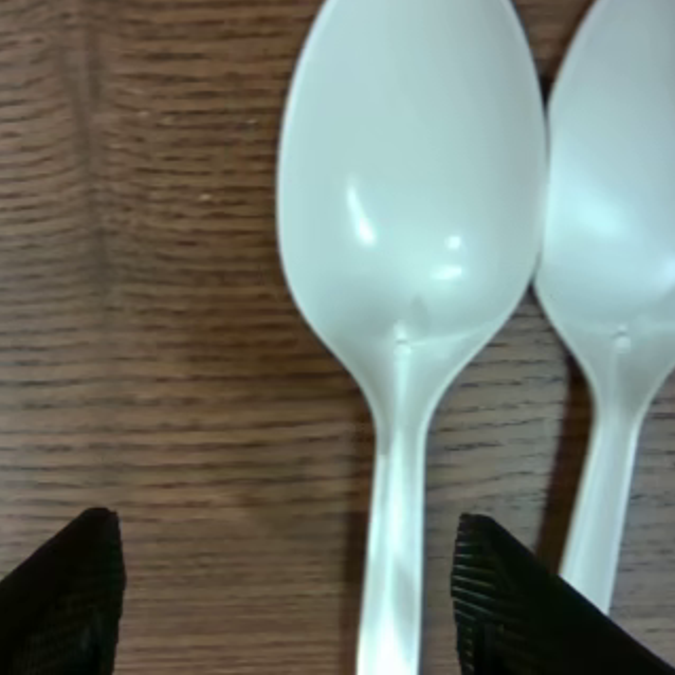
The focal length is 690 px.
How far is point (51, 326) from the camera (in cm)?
10.6
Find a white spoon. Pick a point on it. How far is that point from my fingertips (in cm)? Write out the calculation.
Where the fingertips would meet: at (284, 543), depth ≈ 9.5 cm
White spoon: at (411, 153), depth ≈ 9.4 cm
Forward = object depth - fingertip depth = 9.4 - 9.5 = -0.1 cm
Right of the fingertips ≈ 1.7 cm
Down from the fingertips ≈ -5.4 cm
Total distance = sqrt(forward^2 + right^2 + down^2) = sqrt((-0.1)^2 + 1.7^2 + (-5.4)^2) = 5.7 cm
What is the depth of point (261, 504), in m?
0.120
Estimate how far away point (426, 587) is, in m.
0.129
